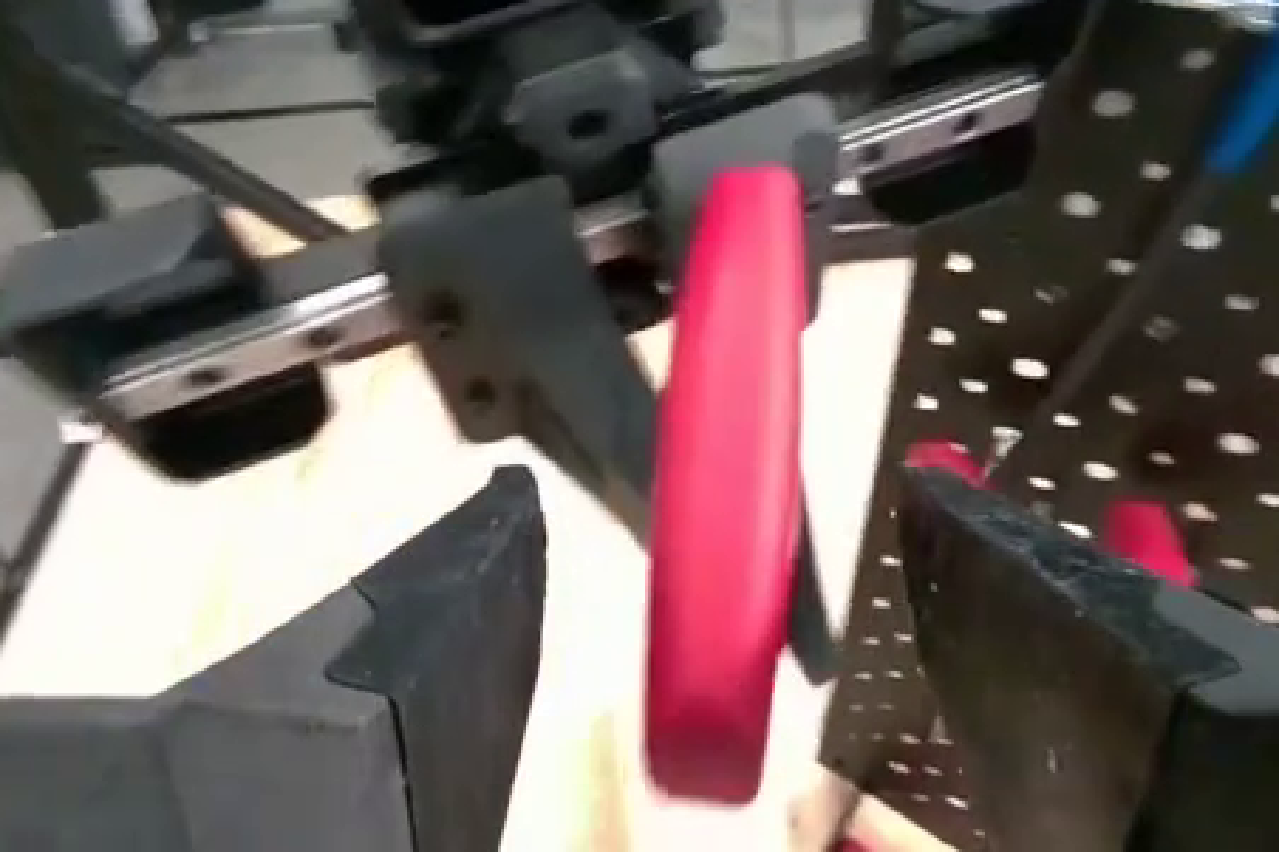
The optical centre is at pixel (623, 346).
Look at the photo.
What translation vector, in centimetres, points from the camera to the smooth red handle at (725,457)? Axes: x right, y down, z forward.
[0.9, 1.1, 9.3]
